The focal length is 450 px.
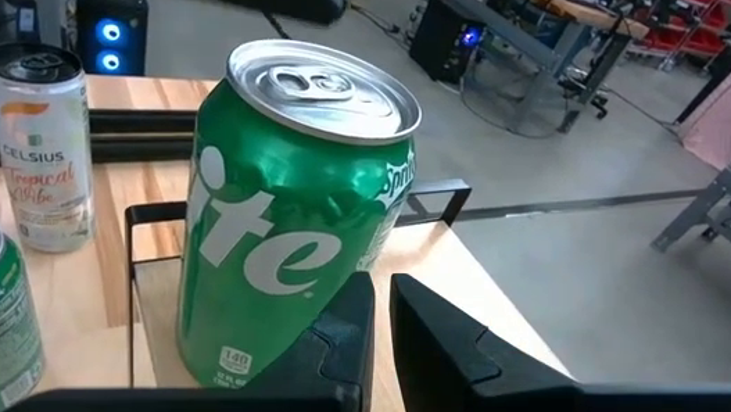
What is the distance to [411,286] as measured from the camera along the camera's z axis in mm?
96

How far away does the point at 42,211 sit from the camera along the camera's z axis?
330 millimetres

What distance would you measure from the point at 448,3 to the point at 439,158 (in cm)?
138.9

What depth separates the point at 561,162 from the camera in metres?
2.972

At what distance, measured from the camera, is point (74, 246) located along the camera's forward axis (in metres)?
0.366

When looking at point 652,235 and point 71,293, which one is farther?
point 652,235

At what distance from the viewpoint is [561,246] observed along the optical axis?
7.282 feet

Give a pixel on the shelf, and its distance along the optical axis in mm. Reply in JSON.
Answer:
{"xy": [157, 314], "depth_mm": 192}

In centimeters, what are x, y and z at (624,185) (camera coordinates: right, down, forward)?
(169.5, -13.4, 300.0)

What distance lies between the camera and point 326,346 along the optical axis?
6.8 cm

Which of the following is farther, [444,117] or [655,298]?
[444,117]

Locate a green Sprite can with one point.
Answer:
[289, 251]

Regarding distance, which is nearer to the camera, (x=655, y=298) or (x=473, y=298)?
(x=473, y=298)

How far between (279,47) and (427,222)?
0.196 meters

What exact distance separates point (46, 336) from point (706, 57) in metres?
6.825

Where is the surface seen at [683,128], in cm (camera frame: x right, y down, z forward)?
(270.8, -66.0, 393.2)

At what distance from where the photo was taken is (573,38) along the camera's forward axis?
9.148ft

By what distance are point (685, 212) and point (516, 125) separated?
1155 millimetres

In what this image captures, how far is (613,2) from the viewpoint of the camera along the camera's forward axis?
9.326 feet
